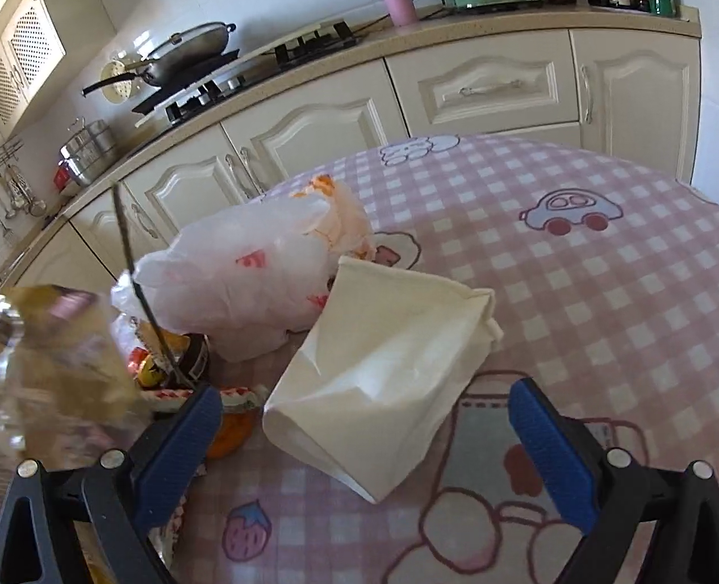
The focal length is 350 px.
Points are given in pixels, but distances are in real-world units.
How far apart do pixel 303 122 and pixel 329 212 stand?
0.636 metres

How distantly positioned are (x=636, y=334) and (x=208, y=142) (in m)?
0.901

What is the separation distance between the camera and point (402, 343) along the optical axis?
121 mm

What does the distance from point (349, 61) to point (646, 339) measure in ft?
2.314

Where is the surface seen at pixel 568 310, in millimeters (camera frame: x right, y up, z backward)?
(101, -9, -149)

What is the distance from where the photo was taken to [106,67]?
100.7 centimetres

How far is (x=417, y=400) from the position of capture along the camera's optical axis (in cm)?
10.9

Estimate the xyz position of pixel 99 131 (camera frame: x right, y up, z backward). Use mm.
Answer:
(-1155, 700, -1107)

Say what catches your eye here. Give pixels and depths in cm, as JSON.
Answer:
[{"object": "white plastic bag", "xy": [242, 275], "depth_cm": 16.3}, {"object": "tablecloth", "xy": [617, 303], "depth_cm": 13.8}, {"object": "folded white paper napkin", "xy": [389, 360], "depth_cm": 11.7}]

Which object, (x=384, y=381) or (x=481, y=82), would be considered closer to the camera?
(x=384, y=381)

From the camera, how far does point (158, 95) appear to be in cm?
81.7

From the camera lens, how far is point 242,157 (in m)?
0.786

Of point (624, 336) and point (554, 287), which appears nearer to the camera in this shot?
point (624, 336)

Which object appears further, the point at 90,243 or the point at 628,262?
the point at 90,243

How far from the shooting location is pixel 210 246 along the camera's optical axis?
0.522ft

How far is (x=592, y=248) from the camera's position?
0.543 feet

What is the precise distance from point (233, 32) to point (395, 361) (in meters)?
1.403

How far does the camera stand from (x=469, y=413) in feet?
0.444
